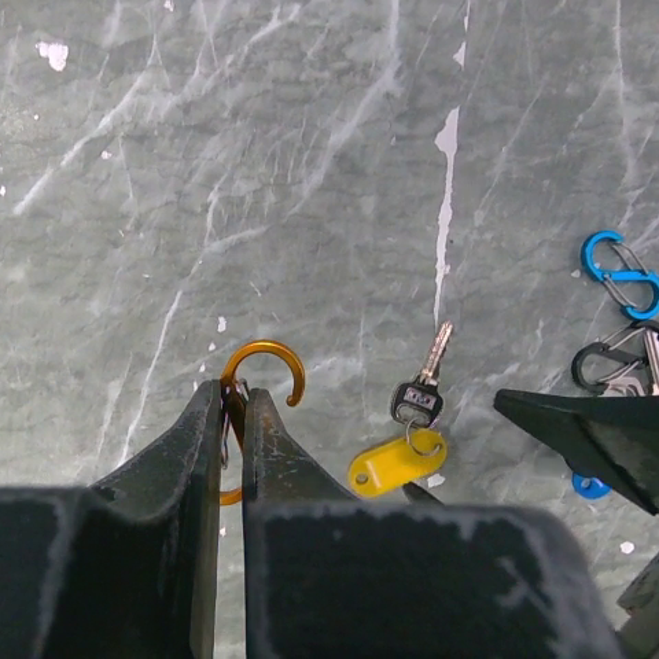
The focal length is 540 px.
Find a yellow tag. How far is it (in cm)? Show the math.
Location: (398, 460)
Endpoints: (388, 440), (405, 482)
Apparent size = √((405 - 388)² + (482 - 440)²) = 45 px
Actual size ≈ 2.2 cm
Distance from the camera = focal length · actual size / apparent size = 540 · 2.2 / 45 = 26.4 cm
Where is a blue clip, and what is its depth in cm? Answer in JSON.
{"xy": [637, 273], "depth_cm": 25.8}
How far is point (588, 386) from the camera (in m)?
0.261
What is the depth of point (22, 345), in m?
0.237
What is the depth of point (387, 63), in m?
0.243
